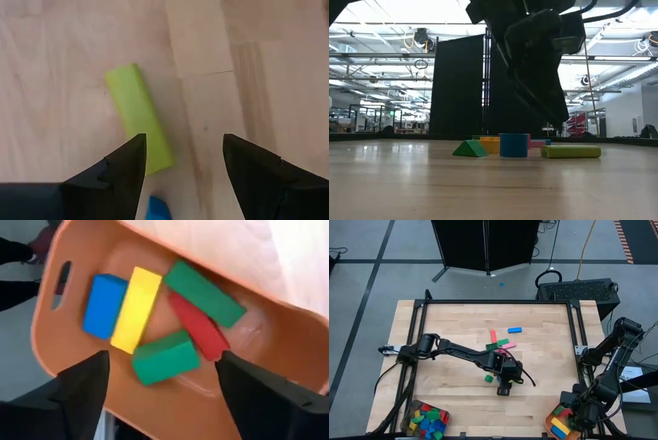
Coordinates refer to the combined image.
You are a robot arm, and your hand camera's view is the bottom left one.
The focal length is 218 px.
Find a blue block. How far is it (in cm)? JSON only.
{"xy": [103, 305], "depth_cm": 21.5}
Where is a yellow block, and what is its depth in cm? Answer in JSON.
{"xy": [137, 308], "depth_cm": 21.8}
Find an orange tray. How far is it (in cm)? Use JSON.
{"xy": [56, 326], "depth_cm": 20.6}
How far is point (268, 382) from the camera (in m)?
0.072
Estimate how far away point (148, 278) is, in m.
0.206
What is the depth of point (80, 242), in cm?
17.4
